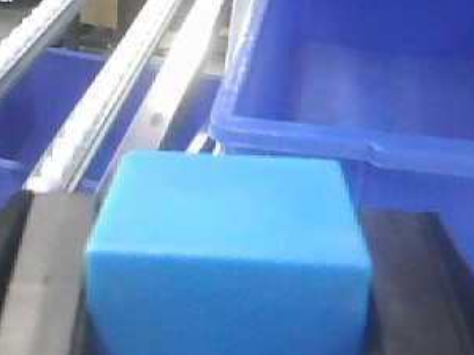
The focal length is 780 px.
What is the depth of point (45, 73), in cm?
135.8
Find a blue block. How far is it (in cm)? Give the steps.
Position in the image: (230, 262)
Edges: (92, 316), (361, 330)
Apparent span = sqrt((361 - 92)^2 + (330 - 316)^2) = 269 px
True span ≈ 3.2 cm
Depth = focal length * true span / apparent span = 780 * 3.2 / 269 = 9.3 cm
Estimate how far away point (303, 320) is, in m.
0.092
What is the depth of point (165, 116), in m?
0.780
